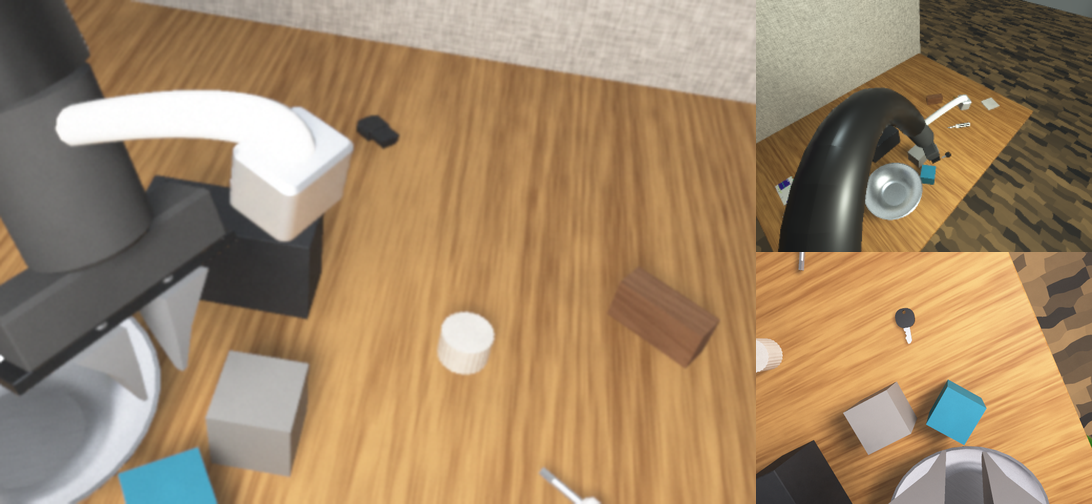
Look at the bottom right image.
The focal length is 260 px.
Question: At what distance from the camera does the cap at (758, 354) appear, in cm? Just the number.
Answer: 30.1

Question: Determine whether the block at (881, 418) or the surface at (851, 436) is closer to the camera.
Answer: block at (881, 418)

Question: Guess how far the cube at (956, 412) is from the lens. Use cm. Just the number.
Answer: 26.7

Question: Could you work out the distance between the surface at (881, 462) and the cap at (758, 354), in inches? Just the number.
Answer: 7.4

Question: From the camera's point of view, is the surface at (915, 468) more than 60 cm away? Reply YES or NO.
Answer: NO

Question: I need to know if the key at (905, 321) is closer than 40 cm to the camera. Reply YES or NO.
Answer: YES

